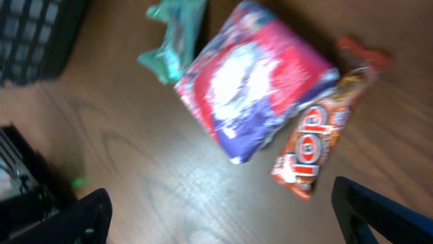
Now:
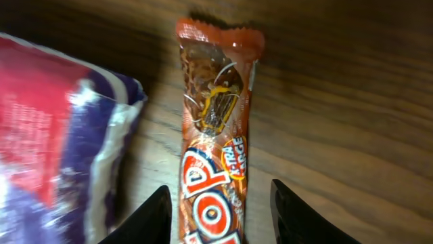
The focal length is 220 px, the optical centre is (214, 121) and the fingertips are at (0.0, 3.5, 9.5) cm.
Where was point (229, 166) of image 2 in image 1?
[333, 124]
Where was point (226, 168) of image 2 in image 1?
[332, 124]
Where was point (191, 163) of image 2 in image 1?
[315, 113]
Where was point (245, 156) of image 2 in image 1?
[345, 121]
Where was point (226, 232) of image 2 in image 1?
[312, 162]
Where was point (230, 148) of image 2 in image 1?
[340, 113]
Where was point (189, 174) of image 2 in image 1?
[310, 118]
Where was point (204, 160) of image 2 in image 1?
[322, 114]
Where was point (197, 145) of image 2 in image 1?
[324, 104]
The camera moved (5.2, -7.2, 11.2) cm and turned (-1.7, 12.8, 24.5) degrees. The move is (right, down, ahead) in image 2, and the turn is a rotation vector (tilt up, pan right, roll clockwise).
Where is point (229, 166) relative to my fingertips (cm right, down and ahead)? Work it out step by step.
Same point in image 1: (333, 124)
Lens distortion: small
Corrected for the turn = (333, 124) rotated by (1.7, -12.8, -24.5) degrees = (267, 82)
Shift in y = 82 − 166 = -84 px
Pixels from centre = 82 − 121 = -39 px
Depth = (focal length × move down − pixels from centre × move ahead) / shift = (220 × (-7.2) − (-39) × 11.2) / (-84) = (-1584 − (-436.8)) / (-84) = -1147.2 / (-84) = 13.7 cm
Right of the camera = (x − centre x) × depth / focal length = (229 − 214) × 13.7 / 220 = 0.9 cm
Down from the camera = (y − centre y) × depth / focal length = (166 − 121) × 13.7 / 220 = 2.8 cm
Offset = (right, down, depth) − fingertips = (0.9, 2.8, 13.7) − (0.0, 3.5, 9.5) = (0.9, -0.7, 4.2) cm
Would the fingertips close on that exact spot? no
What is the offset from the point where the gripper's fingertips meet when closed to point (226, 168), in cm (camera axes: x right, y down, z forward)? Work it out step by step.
Same point in image 1: (332, 124)
Lens distortion: small
Corrected for the turn = (332, 124) rotated by (1.7, -12.8, -24.5) degrees = (267, 82)
Shift in y = 82 − 168 = -86 px
Pixels from centre = 82 − 121 = -39 px
Depth = (focal length × move down − pixels from centre × move ahead) / shift = (220 × (-7.2) − (-39) × 11.2) / (-86) = (-1584 − (-436.8)) / (-86) = -1147.2 / (-86) = 13.3 cm
Right of the camera = (x − centre x) × depth / focal length = (226 − 214) × 13.3 / 220 = 0.7 cm
Down from the camera = (y − centre y) × depth / focal length = (168 − 121) × 13.3 / 220 = 2.8 cm
Offset = (right, down, depth) − fingertips = (0.7, 2.8, 13.3) − (0.0, 3.5, 9.5) = (0.7, -0.7, 3.8) cm
Would the fingertips close on that exact spot? no
